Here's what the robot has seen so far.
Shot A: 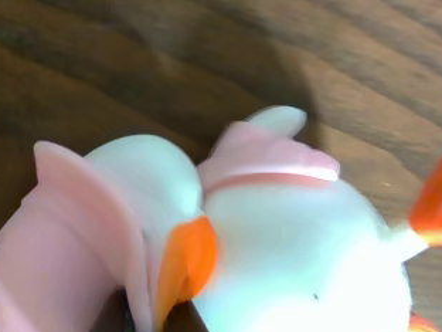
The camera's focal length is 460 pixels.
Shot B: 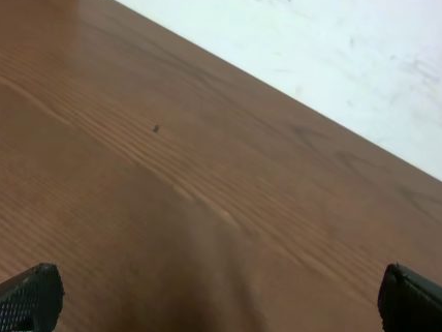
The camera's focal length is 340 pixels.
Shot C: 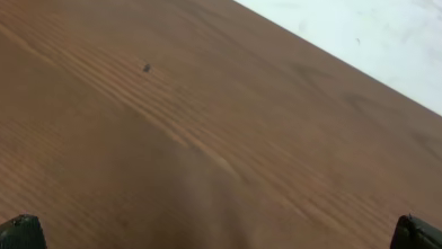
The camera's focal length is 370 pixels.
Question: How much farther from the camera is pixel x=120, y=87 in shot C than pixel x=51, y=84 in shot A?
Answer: 287mm

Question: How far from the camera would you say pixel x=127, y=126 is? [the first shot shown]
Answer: 115mm

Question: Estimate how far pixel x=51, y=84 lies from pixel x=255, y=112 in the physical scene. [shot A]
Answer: 57mm

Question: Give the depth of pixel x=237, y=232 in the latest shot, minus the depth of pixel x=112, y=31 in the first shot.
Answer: 217mm

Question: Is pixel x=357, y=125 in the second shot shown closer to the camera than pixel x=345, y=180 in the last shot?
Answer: no

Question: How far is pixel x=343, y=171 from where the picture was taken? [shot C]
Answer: 428mm

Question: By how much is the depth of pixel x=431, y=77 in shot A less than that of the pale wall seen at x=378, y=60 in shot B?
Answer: 388mm

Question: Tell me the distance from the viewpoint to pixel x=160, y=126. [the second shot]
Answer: 437mm

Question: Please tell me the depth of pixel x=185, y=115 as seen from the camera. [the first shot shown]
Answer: 122mm

